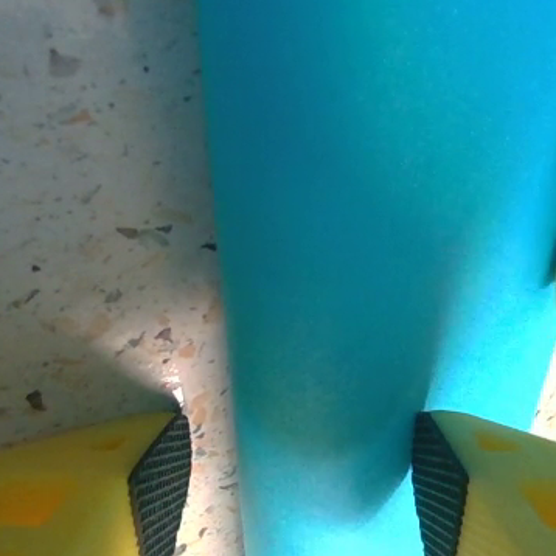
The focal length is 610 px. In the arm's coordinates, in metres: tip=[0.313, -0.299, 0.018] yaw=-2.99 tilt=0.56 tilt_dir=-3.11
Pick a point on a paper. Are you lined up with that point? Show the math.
Paper: at (413, 75)
Spot straight below the gripper: (282, 415)
Offset right in the picture: about 0.020 m
Offset up in the picture: about 0.053 m
Picture right, in the arm's axes = (cos(yaw), sin(yaw)) = (cos(-2.99), sin(-2.99)) = (-0.989, -0.151)
Picture up, in the arm's axes = (-sin(yaw), cos(yaw)) = (0.151, -0.989)
Move = offset right * picture right + offset up * picture up = 0.020 * (-0.989, -0.151) + 0.053 * (0.151, -0.989) = (-0.012, -0.055) m
Goal = tip + move = (0.313, -0.299) + (-0.012, -0.055) = (0.301, -0.354) m
Distance to move = sqrt((-0.012)^2 + (-0.055)^2) = 0.056 m
Lined up (within 0.02 m)? 0.056 >= 0.02, so no
